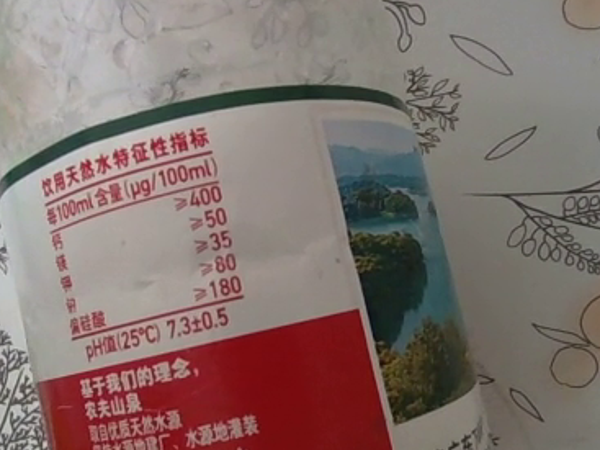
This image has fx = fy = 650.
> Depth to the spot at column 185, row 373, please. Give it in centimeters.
About 6.4 centimeters.
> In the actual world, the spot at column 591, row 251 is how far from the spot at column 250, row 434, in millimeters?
Around 87 millimeters.
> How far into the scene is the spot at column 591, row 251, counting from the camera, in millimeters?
I'd estimate 123 millimeters.
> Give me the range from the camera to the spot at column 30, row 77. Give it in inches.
Approximately 3.0 inches.
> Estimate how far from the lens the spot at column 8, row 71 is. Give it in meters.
That's 0.080 meters.
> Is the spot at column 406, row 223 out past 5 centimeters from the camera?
Yes.
